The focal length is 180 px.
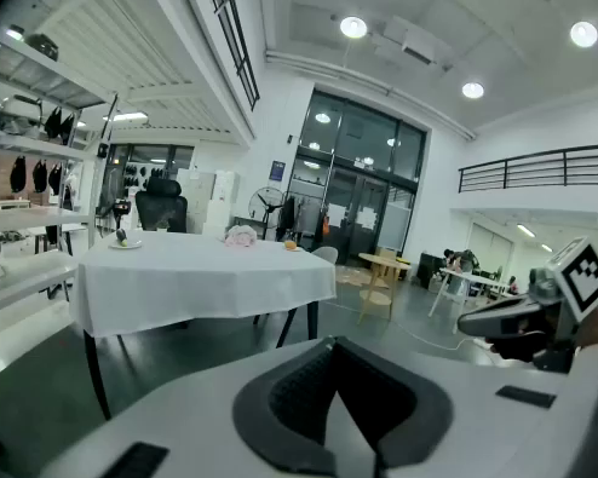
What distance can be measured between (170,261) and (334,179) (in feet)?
14.308

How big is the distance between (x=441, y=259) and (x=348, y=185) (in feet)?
9.766

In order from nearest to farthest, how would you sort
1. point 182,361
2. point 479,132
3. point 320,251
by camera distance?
point 182,361
point 320,251
point 479,132

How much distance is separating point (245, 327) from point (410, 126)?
628.8 cm

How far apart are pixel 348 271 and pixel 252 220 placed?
2.416 m

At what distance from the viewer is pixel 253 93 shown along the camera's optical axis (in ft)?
11.784

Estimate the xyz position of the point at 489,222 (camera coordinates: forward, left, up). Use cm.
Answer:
(391.2, -597.7, 65.7)

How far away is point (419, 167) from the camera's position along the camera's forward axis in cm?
446.9

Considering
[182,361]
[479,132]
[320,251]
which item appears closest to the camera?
[182,361]

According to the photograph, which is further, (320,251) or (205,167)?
(205,167)

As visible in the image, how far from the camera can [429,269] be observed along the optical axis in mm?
3649

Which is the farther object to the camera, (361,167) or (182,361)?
(361,167)

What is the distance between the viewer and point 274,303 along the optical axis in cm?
74.3

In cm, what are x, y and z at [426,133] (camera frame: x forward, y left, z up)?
(429.7, -372.8, 331.7)

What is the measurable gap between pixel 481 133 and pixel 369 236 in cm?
478.5

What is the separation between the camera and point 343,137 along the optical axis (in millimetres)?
4383

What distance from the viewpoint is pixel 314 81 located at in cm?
391.7

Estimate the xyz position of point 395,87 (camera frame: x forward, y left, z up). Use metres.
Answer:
(3.473, -2.245, 3.915)

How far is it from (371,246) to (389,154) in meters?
2.678

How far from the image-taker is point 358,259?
458.3 cm

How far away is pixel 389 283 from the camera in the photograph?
3.643 meters

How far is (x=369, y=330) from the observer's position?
64.44 inches
